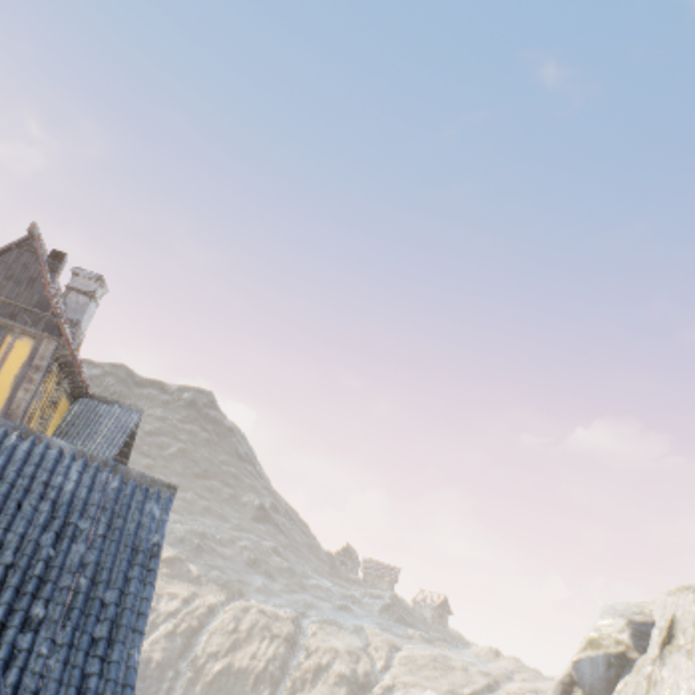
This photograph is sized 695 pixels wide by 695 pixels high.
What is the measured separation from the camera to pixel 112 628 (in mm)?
7240

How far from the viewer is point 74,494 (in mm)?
8140

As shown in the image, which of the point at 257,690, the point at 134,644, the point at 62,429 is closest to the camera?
the point at 134,644

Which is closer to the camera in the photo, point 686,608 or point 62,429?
point 62,429

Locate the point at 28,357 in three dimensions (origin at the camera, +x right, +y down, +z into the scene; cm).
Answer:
(-922, 28, 1726)

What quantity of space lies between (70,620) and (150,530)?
1.60m

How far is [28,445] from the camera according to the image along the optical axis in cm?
823

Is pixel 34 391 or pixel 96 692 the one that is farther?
pixel 34 391

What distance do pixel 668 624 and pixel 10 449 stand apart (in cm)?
3956

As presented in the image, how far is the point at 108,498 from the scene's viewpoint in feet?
27.7

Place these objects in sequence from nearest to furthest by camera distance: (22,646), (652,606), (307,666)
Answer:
(22,646), (652,606), (307,666)

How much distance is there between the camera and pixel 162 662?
6045 cm

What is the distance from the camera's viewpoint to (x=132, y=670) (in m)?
7.01

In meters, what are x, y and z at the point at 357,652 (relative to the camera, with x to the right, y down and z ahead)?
(0.04, 31.88, 74.49)

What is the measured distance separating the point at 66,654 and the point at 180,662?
2477 inches

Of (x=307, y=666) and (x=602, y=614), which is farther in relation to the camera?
(x=307, y=666)

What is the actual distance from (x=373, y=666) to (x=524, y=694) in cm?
1506

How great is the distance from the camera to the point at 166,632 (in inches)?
2549

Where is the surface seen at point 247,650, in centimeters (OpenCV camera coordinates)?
(-1069, 2952, 6726)

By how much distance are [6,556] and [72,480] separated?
1.37 m

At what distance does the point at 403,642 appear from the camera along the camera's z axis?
285 ft

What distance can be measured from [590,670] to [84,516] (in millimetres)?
41069

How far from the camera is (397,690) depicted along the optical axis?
6790cm
